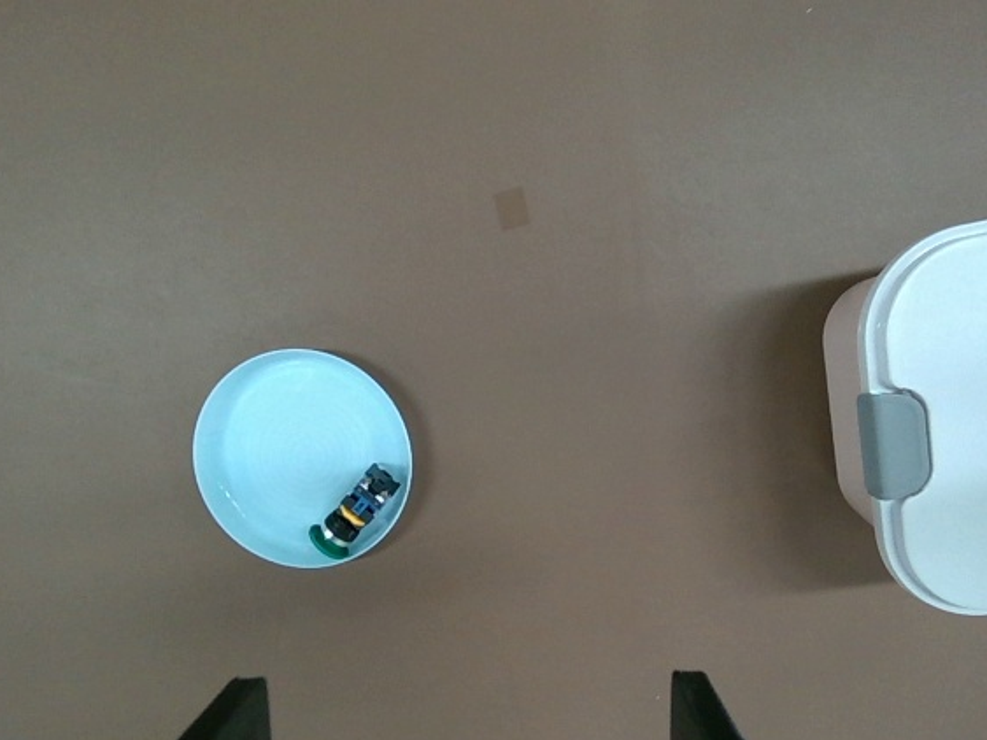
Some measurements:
Query: If I pad the canvas so the white box located at <977, 423> ends up centred, which side needs no padding, right or left?
Result: left
Query: Which half of the photo, right or left, would you crop off to keep the part of the white box located at <977, 423>?
Result: left
